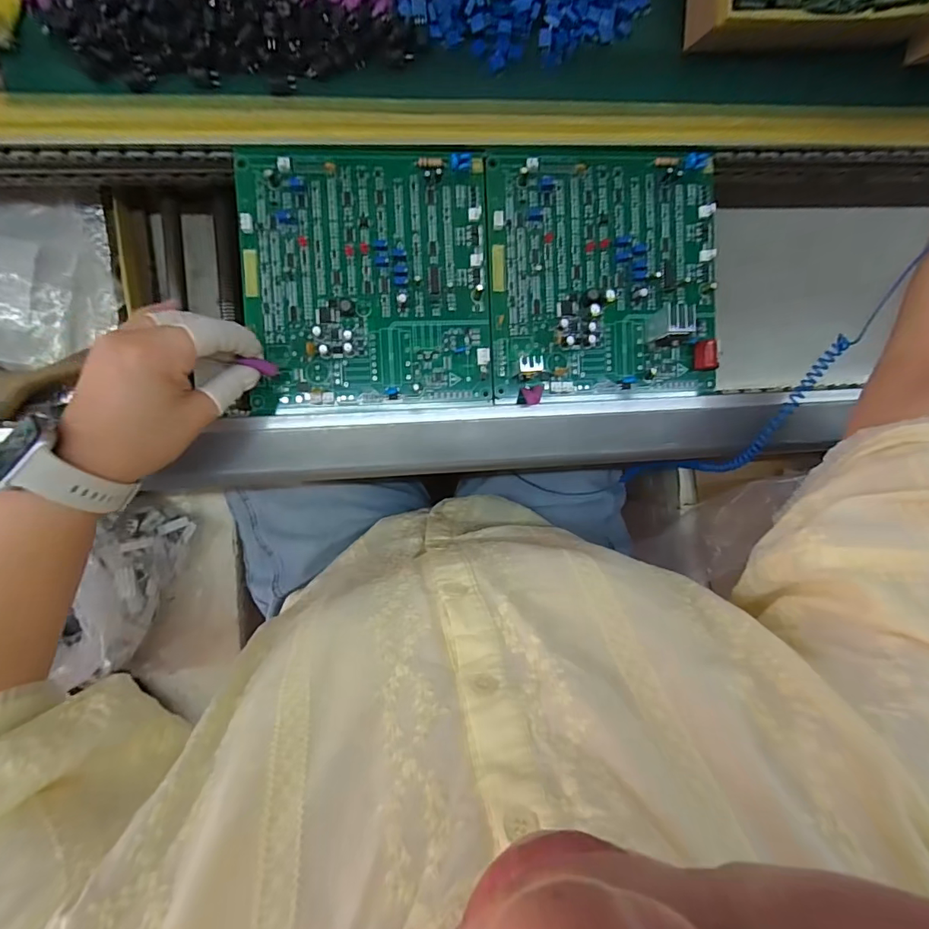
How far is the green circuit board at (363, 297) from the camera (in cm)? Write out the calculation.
Endpoints: (361, 151), (361, 405)
Actual size ≈ 18.8 cm
Size in the image = 405 - 151 = 254 px
Focal length ≈ 480 px
Distance = focal length × actual size / size in the image = 480 × 18.8 / 254 = 35.5 cm
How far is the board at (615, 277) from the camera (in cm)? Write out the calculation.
Endpoints: (602, 152), (601, 394)
Actual size ≈ 18.4 cm
Size in the image = √((602 - 601)² + (394 - 152)²) = 242 px
Distance = focal length × actual size / size in the image = 480 × 18.4 / 242 = 36.5 cm
